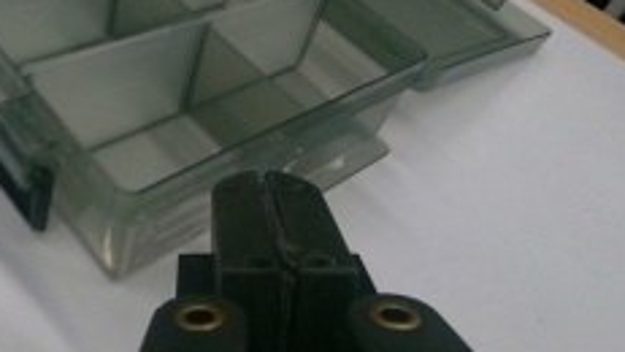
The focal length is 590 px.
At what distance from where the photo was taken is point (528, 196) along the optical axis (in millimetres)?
250

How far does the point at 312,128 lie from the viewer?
173 mm

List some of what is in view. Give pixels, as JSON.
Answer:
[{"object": "box", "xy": [152, 23]}]

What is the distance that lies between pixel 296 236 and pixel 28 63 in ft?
0.531

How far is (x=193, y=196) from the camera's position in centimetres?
14.9

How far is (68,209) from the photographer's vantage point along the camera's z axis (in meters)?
0.156

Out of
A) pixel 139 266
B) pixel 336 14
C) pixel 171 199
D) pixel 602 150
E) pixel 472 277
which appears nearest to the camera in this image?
pixel 171 199

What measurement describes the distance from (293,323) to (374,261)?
123 mm

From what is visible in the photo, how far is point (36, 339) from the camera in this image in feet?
0.465

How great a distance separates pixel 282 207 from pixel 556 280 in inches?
6.20

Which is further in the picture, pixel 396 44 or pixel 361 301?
pixel 396 44

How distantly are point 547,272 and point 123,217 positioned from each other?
0.515 feet

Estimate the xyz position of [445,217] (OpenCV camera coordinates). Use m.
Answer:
(0.047, 0.015, 0.226)

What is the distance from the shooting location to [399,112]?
0.260 m

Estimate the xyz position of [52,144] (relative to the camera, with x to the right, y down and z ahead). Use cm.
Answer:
(-6.5, -0.8, 13.9)

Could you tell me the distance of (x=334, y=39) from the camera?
9.46 inches

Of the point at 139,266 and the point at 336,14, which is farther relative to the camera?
the point at 336,14

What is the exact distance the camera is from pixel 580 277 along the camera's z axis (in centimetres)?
22.9
